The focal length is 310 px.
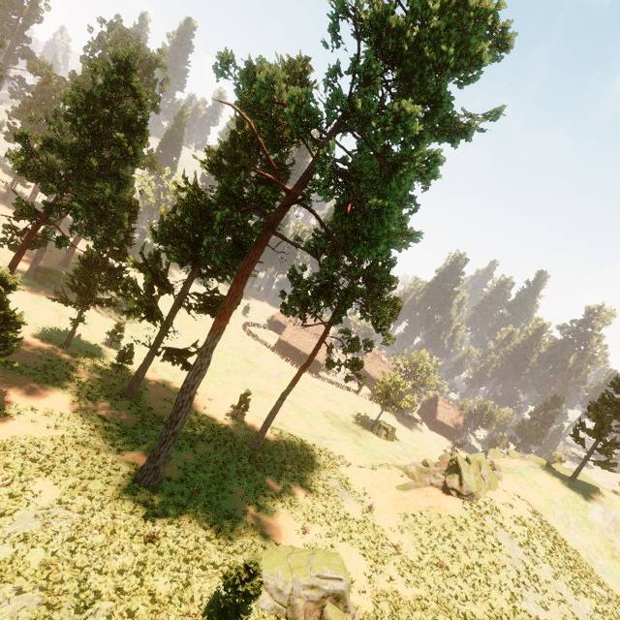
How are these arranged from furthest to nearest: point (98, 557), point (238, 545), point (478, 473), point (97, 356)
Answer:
point (97, 356) > point (478, 473) > point (238, 545) > point (98, 557)

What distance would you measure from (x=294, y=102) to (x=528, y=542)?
34614mm

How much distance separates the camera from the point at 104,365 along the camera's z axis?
32094 millimetres

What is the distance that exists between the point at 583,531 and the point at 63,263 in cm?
7483

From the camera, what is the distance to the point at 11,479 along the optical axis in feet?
50.6

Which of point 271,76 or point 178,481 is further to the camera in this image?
point 178,481

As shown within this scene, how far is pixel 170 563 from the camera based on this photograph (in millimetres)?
14617

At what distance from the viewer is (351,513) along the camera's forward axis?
82.0ft

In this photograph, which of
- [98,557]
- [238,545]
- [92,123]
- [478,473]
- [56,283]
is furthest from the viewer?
[56,283]

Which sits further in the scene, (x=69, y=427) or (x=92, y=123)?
(x=69, y=427)

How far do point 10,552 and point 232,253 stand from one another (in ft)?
60.8

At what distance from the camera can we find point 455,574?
20.7 metres

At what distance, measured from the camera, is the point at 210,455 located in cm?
2583

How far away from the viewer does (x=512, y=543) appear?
23062 mm

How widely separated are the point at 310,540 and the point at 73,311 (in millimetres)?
39834

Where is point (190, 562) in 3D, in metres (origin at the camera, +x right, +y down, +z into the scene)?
(-5.84, 12.33, 15.14)

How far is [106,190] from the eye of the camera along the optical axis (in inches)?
816

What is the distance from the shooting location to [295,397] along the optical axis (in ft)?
173

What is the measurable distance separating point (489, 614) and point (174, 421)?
73.2 feet

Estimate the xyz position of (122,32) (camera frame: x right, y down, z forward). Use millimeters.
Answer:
(-37339, -55286, 61750)

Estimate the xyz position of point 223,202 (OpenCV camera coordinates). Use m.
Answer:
(-5.95, -7.34, 21.27)

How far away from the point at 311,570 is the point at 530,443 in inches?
3332
